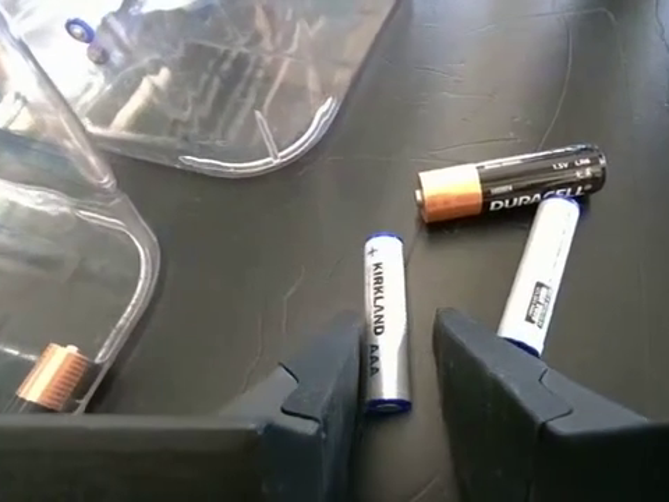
When the surface at (413,92) and the surface at (186,343) are compared by distance to the camera, the closer is the surface at (186,343).
The white Kirkland battery at (381,321) lies at roughly 9.5 centimeters from the camera.
Relative to the camera, the surface at (514,87) sits at a depth of 11.7 centimeters.
The copper-topped black battery at (509,188) is at a depth of 10.1 centimeters.
The distance between the lens and the surface at (554,165) is 10.0 centimeters.
As the crow flies, the white Kirkland battery at (381,321) to the copper-topped black battery at (509,188) is 4.2 centimeters.
The range from the camera to the surface at (494,453) is 7.0 centimeters.
The distance between the camera and the surface at (586,350) comes out to 8.6 centimeters.
